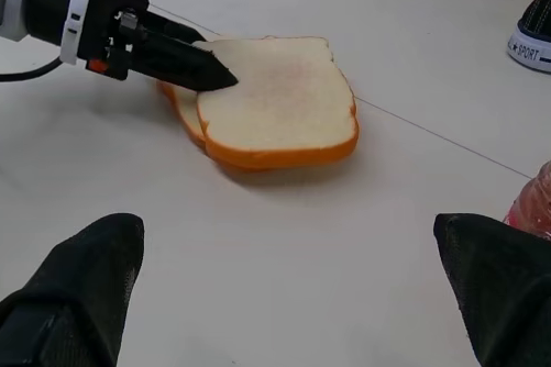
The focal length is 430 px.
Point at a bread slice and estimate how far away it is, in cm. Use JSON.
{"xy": [287, 117], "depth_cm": 29.7}
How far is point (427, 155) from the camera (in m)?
0.304
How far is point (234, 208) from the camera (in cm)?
27.3
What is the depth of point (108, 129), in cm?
32.6
